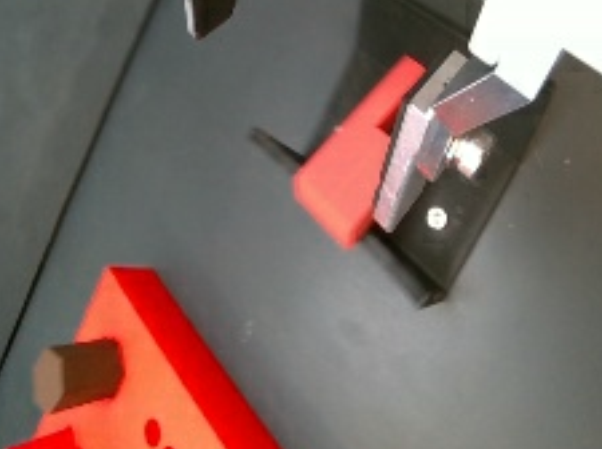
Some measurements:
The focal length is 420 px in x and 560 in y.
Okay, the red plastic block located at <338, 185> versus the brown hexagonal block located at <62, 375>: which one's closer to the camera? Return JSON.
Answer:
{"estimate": "red plastic block"}
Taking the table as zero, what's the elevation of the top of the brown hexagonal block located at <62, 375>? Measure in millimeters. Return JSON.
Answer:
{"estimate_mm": 100}
